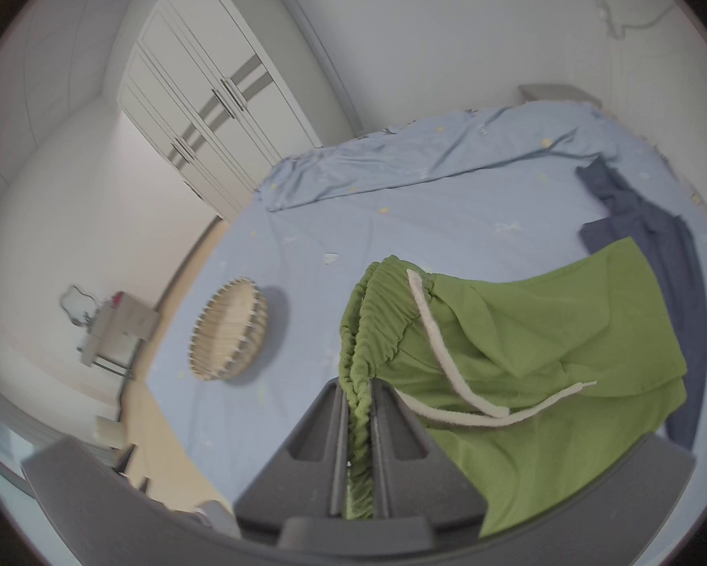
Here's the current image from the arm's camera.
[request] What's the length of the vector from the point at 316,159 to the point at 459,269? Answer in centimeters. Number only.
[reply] 83.6
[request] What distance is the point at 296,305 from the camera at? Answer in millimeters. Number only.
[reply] 495
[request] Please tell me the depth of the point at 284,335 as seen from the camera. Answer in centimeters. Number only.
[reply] 46.4
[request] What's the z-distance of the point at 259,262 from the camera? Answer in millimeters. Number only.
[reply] 693
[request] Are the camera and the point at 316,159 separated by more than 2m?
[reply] No.
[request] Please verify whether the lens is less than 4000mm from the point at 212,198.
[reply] Yes.
